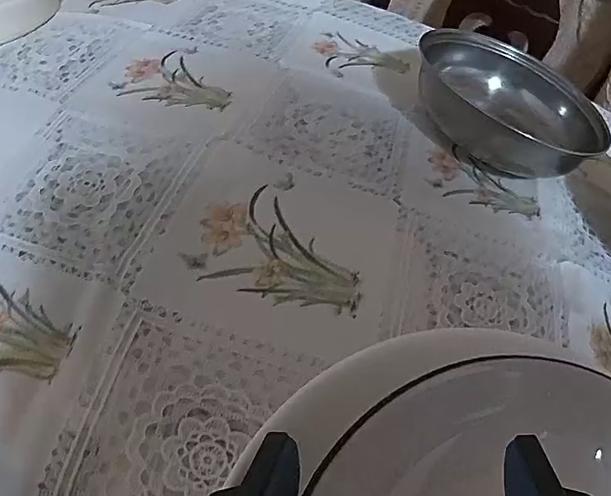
the spot at (229, 414) further than 10 centimeters from cam
Write 1 for yes and 0 for no. 1
What's the depth of the spot at (345, 453) in this frame in cm? Number only. 12.2
Can you measure the spot at (17, 431) to the spot at (338, 486) in cm? Number only. 11.4
Need depth of the spot at (496, 428) from the camera. Report lengths in cm. Number only. 14.6
From where the camera stands, is the spot at (338, 486) or the spot at (533, 372) closer? spot at (338, 486)
How far into the scene is the spot at (345, 418), counting from the camera in cm? Number only. 13.5
how far away is the spot at (17, 431) from the camera in this shot
Report lengths in cm. Number only. 14.9
